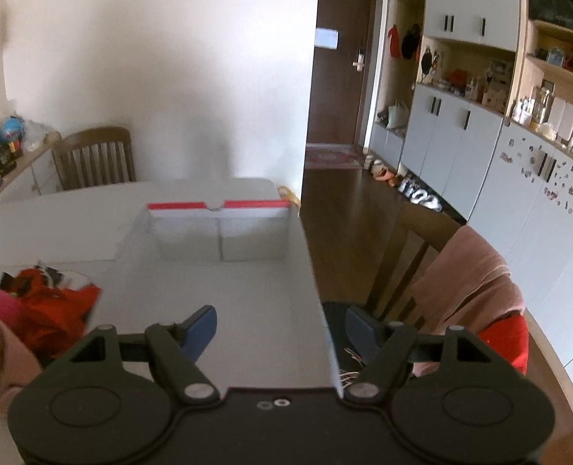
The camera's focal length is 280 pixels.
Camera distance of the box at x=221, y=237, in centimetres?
Somewhere near 38.2 centimetres.
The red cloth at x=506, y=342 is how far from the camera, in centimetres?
Close to 30.0 centimetres.
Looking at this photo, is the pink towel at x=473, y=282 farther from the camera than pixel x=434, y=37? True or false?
False
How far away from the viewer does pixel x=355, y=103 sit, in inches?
About 110.4 inches.
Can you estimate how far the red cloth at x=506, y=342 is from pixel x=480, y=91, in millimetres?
I'd say 2156 millimetres.
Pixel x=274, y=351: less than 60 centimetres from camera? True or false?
True
